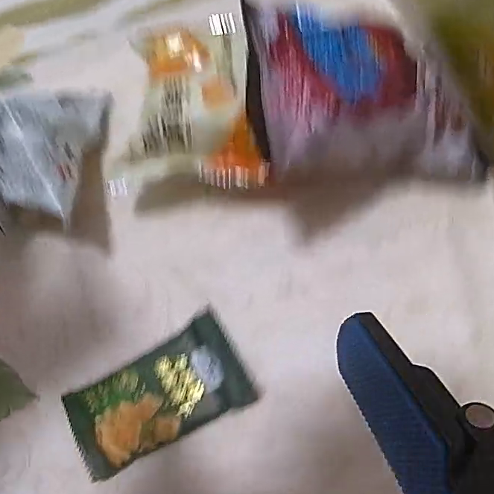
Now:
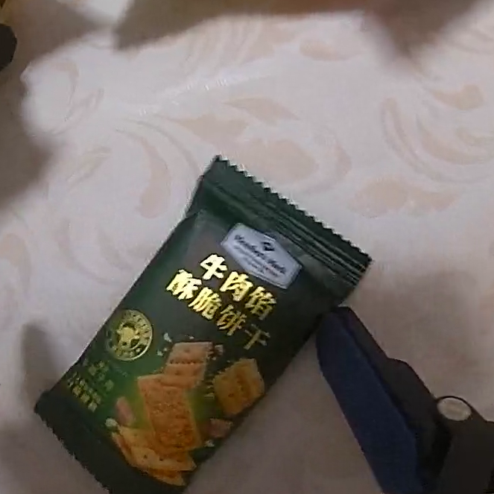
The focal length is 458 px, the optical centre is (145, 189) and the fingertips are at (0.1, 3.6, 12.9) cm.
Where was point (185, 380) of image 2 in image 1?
[143, 414]
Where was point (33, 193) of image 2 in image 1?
[77, 292]
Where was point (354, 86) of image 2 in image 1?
[267, 256]
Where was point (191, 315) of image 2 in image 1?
[159, 383]
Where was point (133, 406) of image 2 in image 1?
[114, 420]
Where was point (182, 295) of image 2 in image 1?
[160, 370]
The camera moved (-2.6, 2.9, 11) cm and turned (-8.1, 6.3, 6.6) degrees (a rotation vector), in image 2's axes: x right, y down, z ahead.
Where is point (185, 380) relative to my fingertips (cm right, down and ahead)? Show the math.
Match in image 1: (143, 414)
Lens distortion: noticeable, but triangulation still works here
Corrected for the turn = (143, 414) rotated by (8.1, -6.3, -6.6) degrees = (115, 341)
Shift in x = 115 - 185 = -70 px
Pixels from centre = 115 - 145 = -30 px
Depth = (focal length * move right - pixels from centre * move ahead) / shift = (458 * (-2.6) - (-30) * 11) / (-70) = (-1190.8 - (-330)) / (-70) = -860.8 / (-70) = 12.3 cm
Right of the camera: about 1.1 cm
Down from the camera: about 5.5 cm
From the fingertips = (right, down, depth) - fingertips = (1.1, 5.5, 12.3) - (0.1, 3.6, 12.9) = (1.0, 1.9, -0.6) cm
Would the fingertips close on that exact spot? maybe
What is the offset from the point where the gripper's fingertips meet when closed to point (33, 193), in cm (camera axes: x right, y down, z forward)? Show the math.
Match in image 1: (77, 292)
Lens distortion: too large to triangulate
Depth by eye: about 15.8 cm
Right of the camera = (x - centre x) * depth / focal length = (33 - 145) * 15.8 / 458 = -3.9 cm
Down from the camera = (y - centre y) * depth / focal length = (193 - 189) * 15.8 / 458 = 0.1 cm
From the fingertips = (right, down, depth) - fingertips = (-3.9, 0.1, 15.8) - (0.1, 3.6, 12.9) = (-4.0, -3.5, 2.9) cm
Would the fingertips close on that exact spot? no
